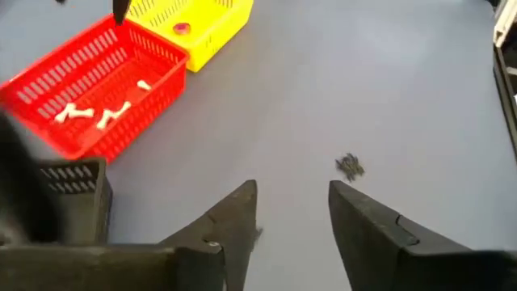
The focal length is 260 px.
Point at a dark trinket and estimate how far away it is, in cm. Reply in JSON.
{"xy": [349, 165], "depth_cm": 29.6}
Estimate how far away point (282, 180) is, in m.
0.282
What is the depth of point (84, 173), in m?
0.230
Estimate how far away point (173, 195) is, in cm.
26.6
